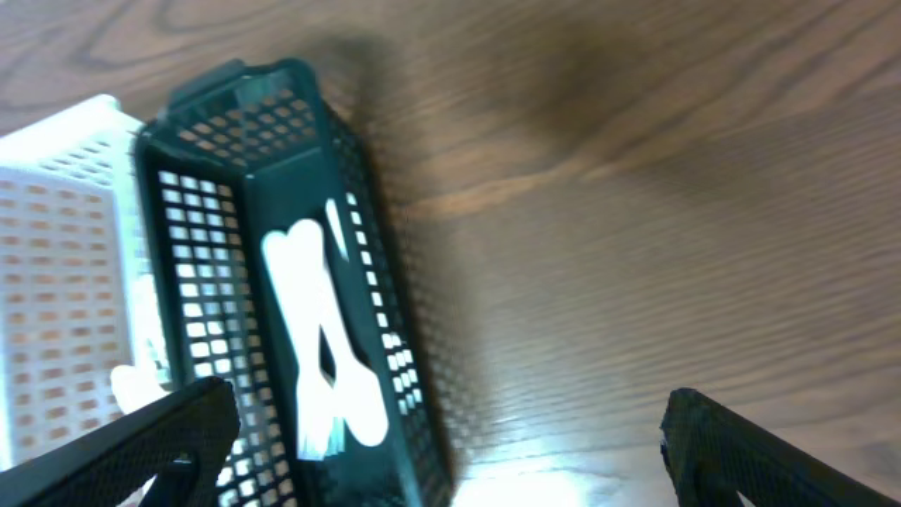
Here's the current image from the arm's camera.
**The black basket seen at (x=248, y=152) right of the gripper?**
no

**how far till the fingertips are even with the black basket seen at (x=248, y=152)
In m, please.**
0.243 m

